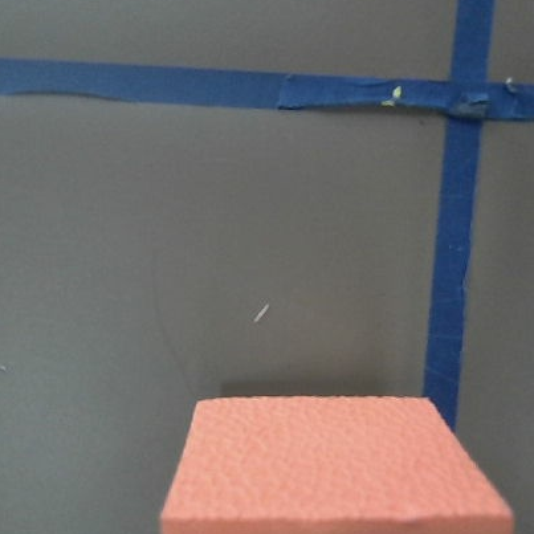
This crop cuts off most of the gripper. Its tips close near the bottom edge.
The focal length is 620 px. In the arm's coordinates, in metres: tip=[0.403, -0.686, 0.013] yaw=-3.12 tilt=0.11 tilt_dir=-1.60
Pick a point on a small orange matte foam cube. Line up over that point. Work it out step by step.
Small orange matte foam cube: at (317, 510)
Spot straight below the gripper: (317, 532)
Gap right in the picture ≈ -0.003 m
Gap up in the picture ≈ 0.021 m
Picture right, in the arm's axes = (cos(yaw), sin(yaw)) = (cos(-3.12), sin(-3.12)) = (-1.000, -0.022)
Picture up, in the arm's axes = (-sin(yaw), cos(yaw)) = (0.022, -1.000)
Move = gap right × picture right + gap up × picture up = -0.003 × (-1.000, -0.022) + 0.021 × (0.022, -1.000) = (0.003, -0.021) m
Target = tip + move = (0.403, -0.686) + (0.003, -0.021) = (0.406, -0.707) m
Distance to move = √(0.003² + (-0.021)²) = 0.021 m
Lined up to begin with (within 0.02 m)? 0.021 ≥ 0.02, so no
